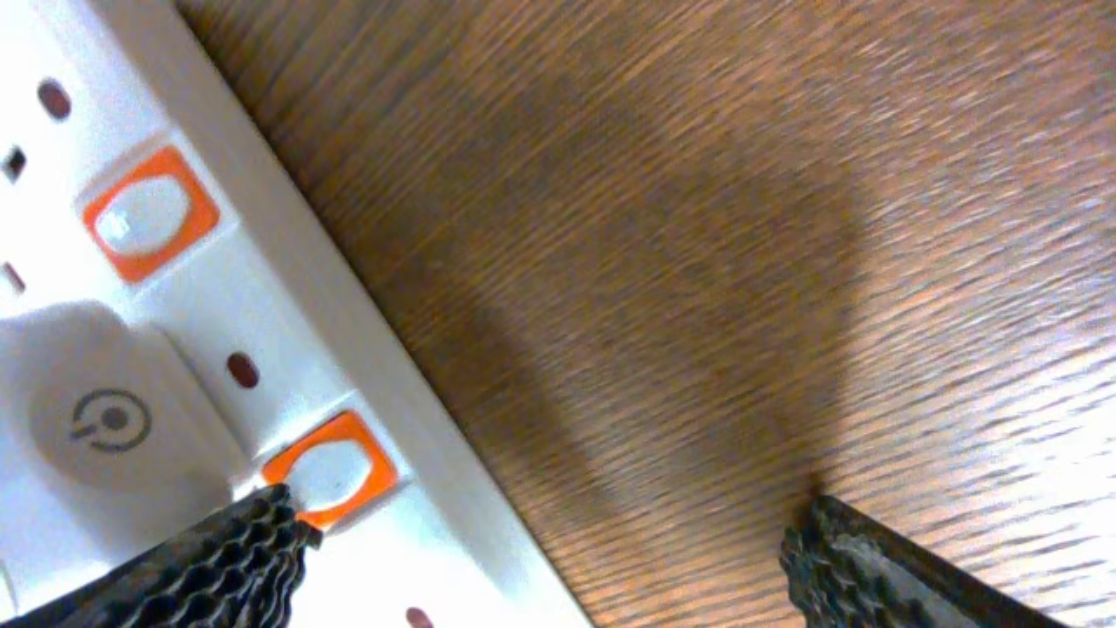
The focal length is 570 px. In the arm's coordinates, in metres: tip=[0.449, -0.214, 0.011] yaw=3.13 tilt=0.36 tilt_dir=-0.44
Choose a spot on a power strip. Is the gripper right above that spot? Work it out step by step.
Power strip: pixel (117, 103)
Spot straight below the gripper: (579, 471)
Error right in the picture ~ -0.075 m
Error up in the picture ~ 0.067 m
Picture right, in the arm's axes = (cos(yaw), sin(yaw)) = (cos(3.13), sin(3.13)) = (-1.000, 0.012)
Picture up, in the arm's axes = (-sin(yaw), cos(yaw)) = (-0.012, -1.000)
Move = error right * picture right + error up * picture up = -0.075 * (-1.000, 0.012) + 0.067 * (-0.012, -1.000) = (0.074, -0.068) m
Target = tip + move = (0.449, -0.214) + (0.074, -0.068) = (0.523, -0.282) m
Distance to move = sqrt(0.074**2 + (-0.068)**2) = 0.100 m
Lined up (within 0.02 m)? 0.100 >= 0.02, so no
